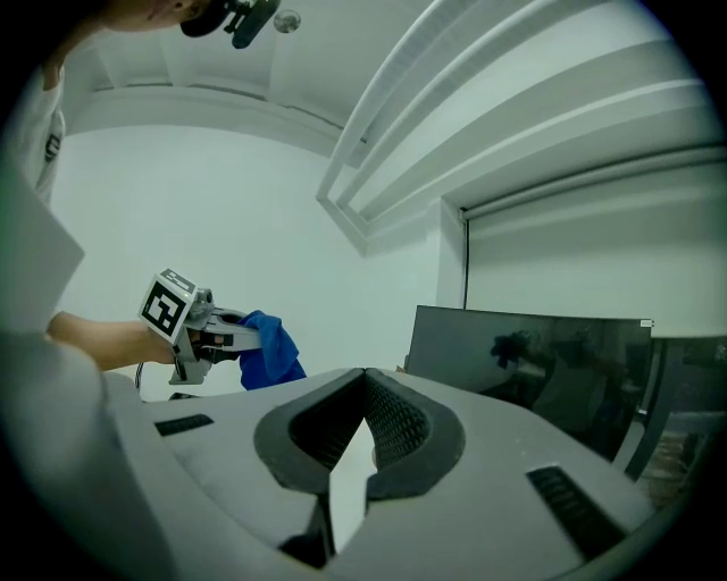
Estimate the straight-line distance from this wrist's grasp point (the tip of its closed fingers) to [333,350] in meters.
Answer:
1.29

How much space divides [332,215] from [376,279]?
2.263 feet

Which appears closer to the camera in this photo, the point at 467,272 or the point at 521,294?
the point at 521,294

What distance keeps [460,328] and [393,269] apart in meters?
0.72

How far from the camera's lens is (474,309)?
0.77 meters

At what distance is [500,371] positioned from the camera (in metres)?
0.31

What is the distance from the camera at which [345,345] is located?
134.5cm

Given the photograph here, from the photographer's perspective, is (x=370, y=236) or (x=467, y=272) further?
(x=370, y=236)

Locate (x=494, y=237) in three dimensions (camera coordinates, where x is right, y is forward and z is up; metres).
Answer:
(0.645, 0.719, 0.239)

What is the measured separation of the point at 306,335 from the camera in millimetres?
1208

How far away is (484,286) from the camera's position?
29.08 inches

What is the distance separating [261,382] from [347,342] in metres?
1.16

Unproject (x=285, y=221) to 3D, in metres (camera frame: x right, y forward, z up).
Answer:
(-0.609, 1.206, 0.492)

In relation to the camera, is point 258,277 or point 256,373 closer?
point 256,373

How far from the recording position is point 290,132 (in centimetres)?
126.3

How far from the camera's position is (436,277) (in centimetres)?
76.2

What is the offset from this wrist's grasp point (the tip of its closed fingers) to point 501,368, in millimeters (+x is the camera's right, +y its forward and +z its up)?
(321, 205, -137)

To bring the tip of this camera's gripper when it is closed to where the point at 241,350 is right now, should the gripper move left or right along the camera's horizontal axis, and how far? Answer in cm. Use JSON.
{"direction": "left", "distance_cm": 17.1}

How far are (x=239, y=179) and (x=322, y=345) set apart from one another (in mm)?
1463

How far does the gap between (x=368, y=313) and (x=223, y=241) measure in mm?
1187

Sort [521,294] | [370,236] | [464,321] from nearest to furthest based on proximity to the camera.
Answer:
[464,321] → [521,294] → [370,236]

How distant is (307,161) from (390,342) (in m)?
1.66

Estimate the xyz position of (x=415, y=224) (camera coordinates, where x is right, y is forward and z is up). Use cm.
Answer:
(30.8, 99.9, 38.0)

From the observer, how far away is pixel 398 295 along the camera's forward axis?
1.03m

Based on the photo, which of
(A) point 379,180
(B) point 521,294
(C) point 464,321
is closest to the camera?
(C) point 464,321

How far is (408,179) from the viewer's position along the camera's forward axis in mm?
984

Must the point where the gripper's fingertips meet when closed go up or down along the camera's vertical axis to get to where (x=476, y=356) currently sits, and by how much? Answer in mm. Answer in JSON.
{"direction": "down", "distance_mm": 129}
